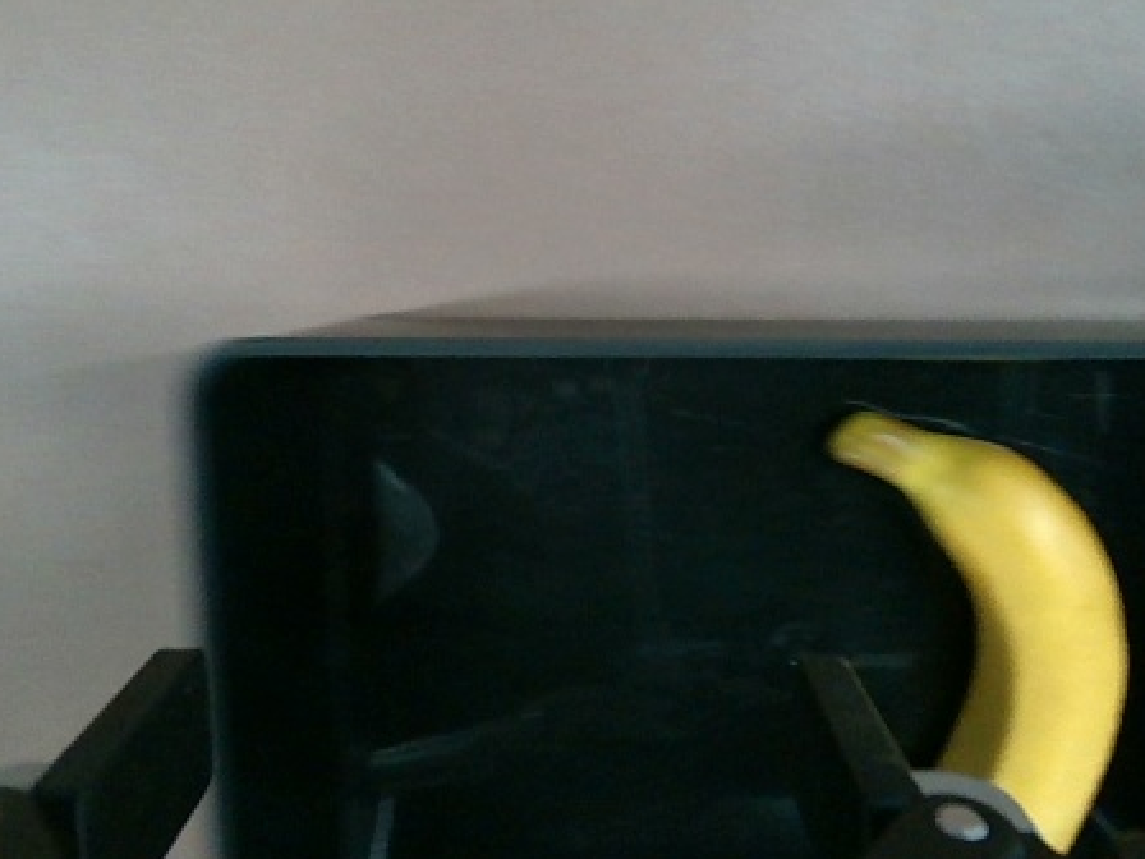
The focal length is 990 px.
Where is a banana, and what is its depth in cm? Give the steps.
Position in the image: (1033, 732)
Edge pixels: (943, 434), (1081, 825)
Size in pixels = sqrt((1081 - 943)^2 + (825 - 434)^2) = 415 px
True size ≈ 12.4 cm
Distance from the camera = focal length * true size / size in pixels = 990 * 12.4 / 415 = 29.6 cm
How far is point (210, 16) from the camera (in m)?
0.294
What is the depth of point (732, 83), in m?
0.299
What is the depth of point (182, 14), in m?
0.294
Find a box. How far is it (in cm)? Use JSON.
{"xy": [522, 563], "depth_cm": 32.0}
